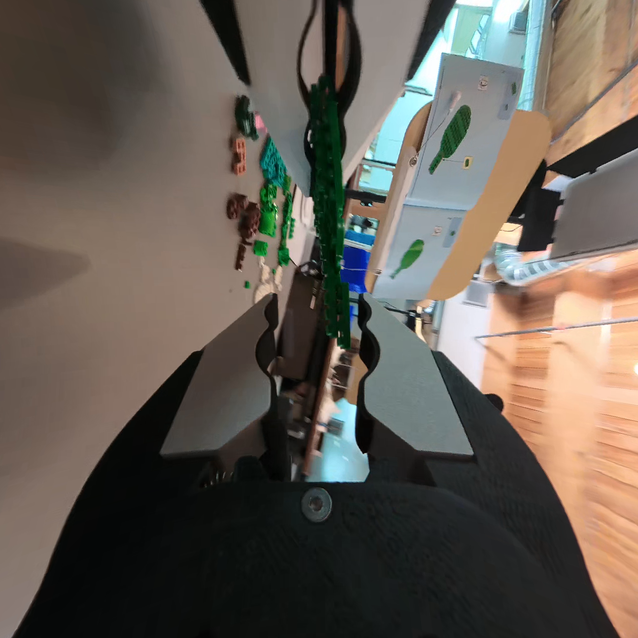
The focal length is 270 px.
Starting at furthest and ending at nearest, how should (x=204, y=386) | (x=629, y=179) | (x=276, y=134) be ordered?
(x=629, y=179)
(x=276, y=134)
(x=204, y=386)

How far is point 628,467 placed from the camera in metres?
2.21

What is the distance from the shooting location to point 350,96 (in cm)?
10.5

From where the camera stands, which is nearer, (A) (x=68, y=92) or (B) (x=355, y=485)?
(B) (x=355, y=485)

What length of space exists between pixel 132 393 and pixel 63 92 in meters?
0.13

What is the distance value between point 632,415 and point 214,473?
3.53m

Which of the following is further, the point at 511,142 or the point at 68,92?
the point at 511,142

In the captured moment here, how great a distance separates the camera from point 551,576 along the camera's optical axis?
4.3 cm

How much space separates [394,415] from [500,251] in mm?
3900

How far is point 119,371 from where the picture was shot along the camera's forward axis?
135mm

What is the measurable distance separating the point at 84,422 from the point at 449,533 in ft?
0.49

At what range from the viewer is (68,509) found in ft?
0.40

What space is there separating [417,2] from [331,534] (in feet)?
0.48

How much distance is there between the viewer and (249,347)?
95 mm

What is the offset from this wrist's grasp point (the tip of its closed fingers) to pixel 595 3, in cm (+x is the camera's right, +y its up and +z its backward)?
(372.0, 422.4, -344.6)

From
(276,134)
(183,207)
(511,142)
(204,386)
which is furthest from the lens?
(511,142)

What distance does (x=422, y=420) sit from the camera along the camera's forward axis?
2.74 inches

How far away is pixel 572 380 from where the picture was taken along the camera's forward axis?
258.3 cm

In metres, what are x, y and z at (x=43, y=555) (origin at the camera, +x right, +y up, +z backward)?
(-0.118, -0.101, -0.115)

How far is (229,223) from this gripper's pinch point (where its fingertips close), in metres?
0.12

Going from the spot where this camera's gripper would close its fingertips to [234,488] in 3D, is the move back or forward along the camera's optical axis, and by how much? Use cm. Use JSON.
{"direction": "back", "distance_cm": 10.1}

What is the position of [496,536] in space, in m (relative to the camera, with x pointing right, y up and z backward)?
(0.031, -0.037, -0.046)

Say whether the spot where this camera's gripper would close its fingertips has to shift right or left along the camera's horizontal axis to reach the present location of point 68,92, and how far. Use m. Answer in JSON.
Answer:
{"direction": "left", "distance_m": 0.082}

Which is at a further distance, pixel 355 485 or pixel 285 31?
pixel 285 31

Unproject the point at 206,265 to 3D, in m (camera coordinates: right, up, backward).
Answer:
(-0.083, 0.040, -0.198)

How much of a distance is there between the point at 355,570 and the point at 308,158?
0.475ft

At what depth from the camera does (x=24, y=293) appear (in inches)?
3.43
